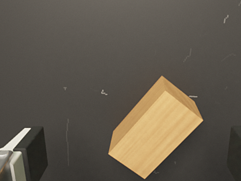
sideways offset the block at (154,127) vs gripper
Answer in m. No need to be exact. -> 0.01 metres to the right, approximately.
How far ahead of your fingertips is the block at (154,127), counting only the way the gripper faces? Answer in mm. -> 15 millimetres forward.
